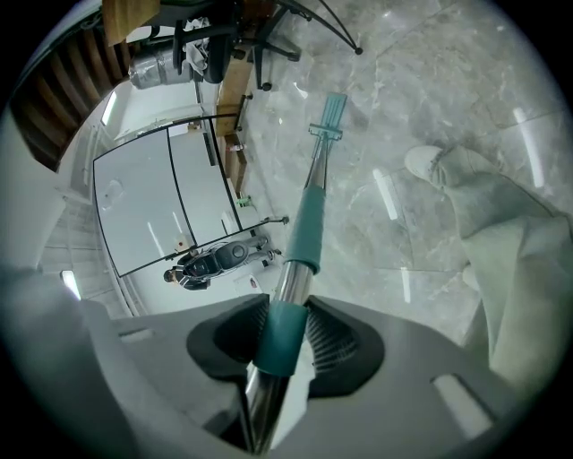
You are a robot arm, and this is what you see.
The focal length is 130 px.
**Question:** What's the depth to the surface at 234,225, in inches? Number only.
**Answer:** 69.2

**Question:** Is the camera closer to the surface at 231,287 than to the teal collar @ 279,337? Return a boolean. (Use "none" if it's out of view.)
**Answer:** False

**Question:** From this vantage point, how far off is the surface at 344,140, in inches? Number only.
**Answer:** 20.4

